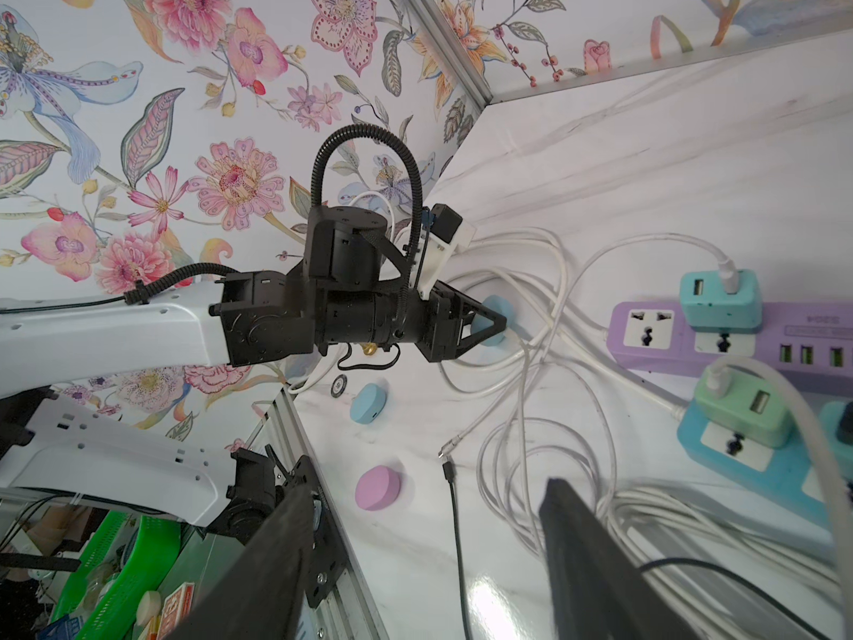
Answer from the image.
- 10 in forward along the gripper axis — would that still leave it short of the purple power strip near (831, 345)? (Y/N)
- N.
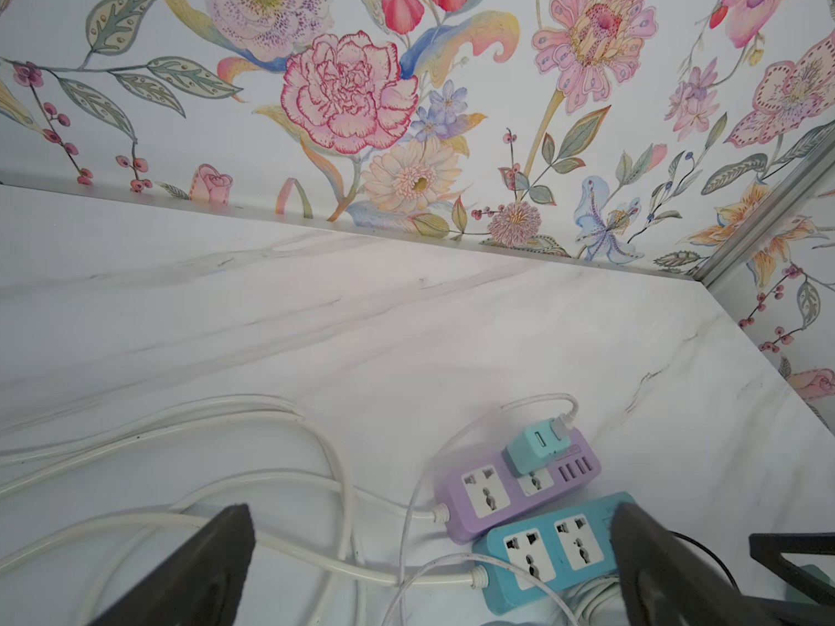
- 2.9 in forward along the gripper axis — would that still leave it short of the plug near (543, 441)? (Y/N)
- Y.
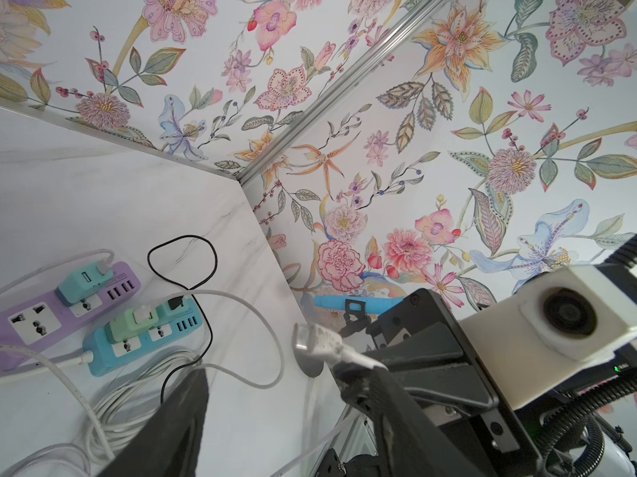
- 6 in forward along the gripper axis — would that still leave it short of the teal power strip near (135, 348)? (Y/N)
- Y.
